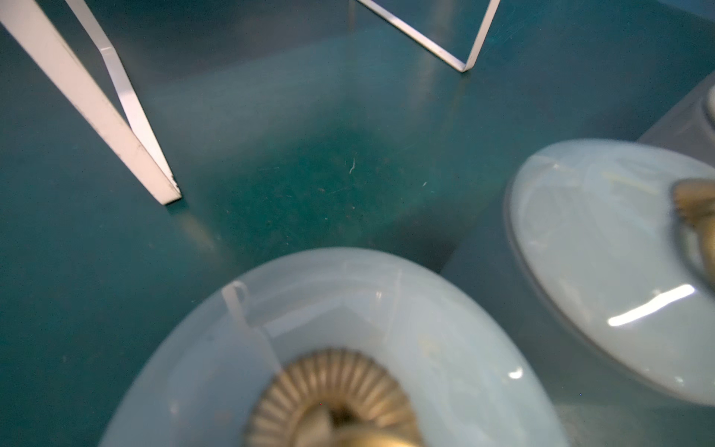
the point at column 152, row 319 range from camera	0.123 m.
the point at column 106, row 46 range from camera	0.220 m.
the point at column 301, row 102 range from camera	0.206 m.
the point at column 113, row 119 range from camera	0.113 m.
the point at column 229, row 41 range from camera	0.242 m.
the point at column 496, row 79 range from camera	0.238 m.
